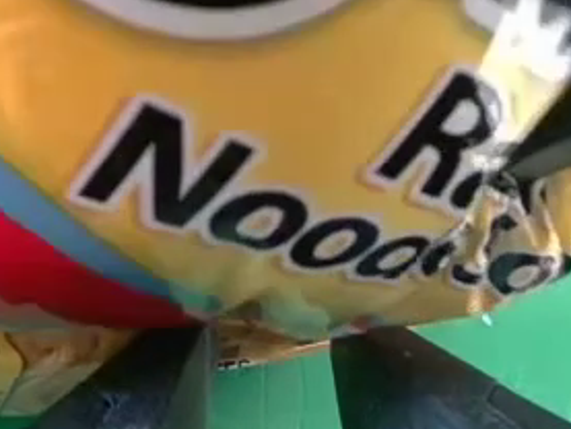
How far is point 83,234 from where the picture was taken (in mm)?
61

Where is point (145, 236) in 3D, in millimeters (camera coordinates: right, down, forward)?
(-13, 2, 62)

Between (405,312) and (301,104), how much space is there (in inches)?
1.42

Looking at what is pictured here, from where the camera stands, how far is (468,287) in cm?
7.9

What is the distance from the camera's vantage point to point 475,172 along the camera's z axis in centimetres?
6.5

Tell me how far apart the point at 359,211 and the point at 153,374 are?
0.031 m

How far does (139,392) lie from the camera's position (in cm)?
7.1

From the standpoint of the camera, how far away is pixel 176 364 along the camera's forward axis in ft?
0.258

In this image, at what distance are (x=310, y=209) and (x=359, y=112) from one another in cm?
1.1

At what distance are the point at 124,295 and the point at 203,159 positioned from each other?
0.070ft

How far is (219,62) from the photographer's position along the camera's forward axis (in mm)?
50

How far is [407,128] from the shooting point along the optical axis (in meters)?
0.059

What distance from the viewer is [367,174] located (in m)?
0.061

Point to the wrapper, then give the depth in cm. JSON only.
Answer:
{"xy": [491, 229], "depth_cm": 7.2}

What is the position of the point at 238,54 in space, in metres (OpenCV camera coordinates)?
(-0.004, -0.012, 0.050)

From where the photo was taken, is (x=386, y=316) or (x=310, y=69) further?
(x=386, y=316)
